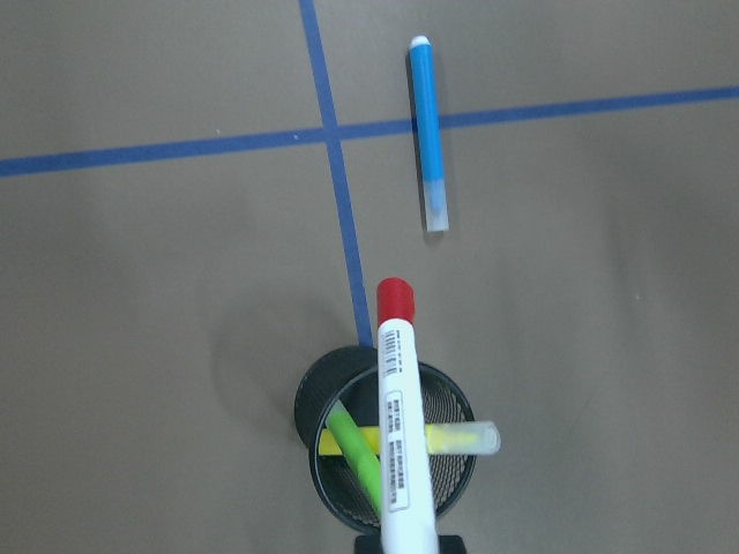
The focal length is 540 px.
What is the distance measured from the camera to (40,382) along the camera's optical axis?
31.9 centimetres

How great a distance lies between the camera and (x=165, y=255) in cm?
33.8

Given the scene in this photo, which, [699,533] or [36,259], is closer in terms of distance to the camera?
[36,259]

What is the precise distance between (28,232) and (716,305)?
51.6cm

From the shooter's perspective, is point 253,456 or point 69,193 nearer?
point 69,193

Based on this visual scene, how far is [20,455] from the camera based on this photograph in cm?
31.6

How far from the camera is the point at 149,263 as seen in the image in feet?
1.10

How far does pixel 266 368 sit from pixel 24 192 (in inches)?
7.08

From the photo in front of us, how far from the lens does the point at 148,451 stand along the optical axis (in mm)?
334

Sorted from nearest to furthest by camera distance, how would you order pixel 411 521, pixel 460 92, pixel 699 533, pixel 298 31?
pixel 411 521, pixel 298 31, pixel 460 92, pixel 699 533

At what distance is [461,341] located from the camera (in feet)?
1.28

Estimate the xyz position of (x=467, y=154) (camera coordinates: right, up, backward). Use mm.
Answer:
(72, 92, -393)

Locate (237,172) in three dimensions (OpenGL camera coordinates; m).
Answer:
(-0.086, 0.070, -0.350)

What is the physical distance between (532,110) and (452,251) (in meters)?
0.13

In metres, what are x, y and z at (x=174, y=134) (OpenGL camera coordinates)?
(-0.124, 0.092, -0.340)

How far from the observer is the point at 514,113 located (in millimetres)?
404

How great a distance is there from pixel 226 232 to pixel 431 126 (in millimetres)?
157

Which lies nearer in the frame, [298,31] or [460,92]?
[298,31]

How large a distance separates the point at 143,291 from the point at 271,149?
4.83 inches

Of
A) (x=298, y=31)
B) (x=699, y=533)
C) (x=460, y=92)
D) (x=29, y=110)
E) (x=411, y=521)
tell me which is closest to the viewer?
(x=411, y=521)

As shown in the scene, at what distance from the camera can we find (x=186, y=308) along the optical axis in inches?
13.42

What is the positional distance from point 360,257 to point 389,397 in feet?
0.65

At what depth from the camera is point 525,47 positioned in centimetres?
40.6
